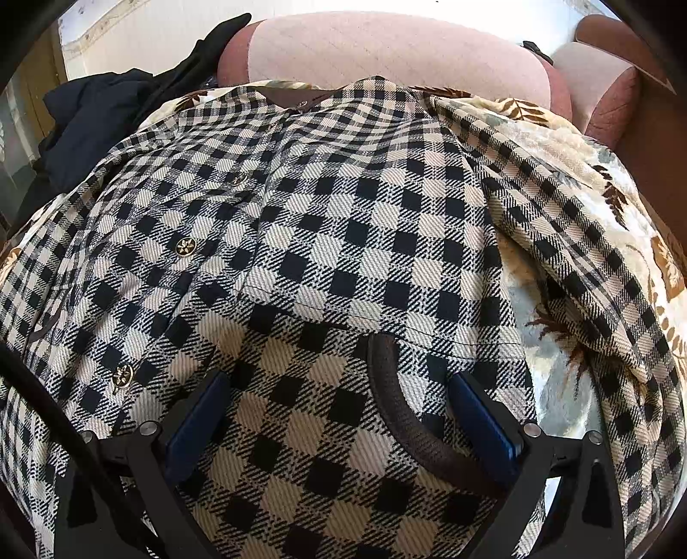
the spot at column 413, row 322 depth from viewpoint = 116 millimeters
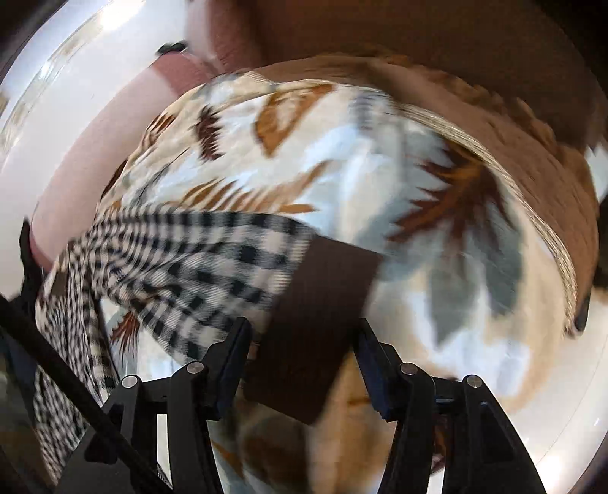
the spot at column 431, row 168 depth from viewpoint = 177 millimeters
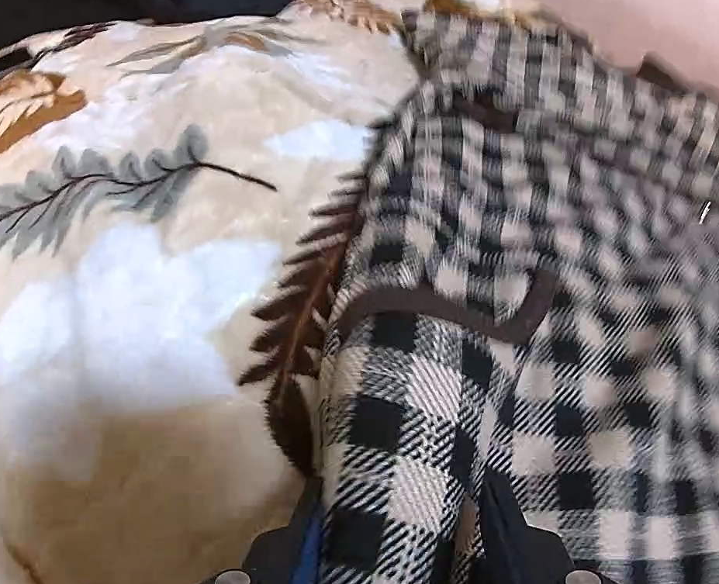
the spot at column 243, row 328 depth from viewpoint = 161 millimeters
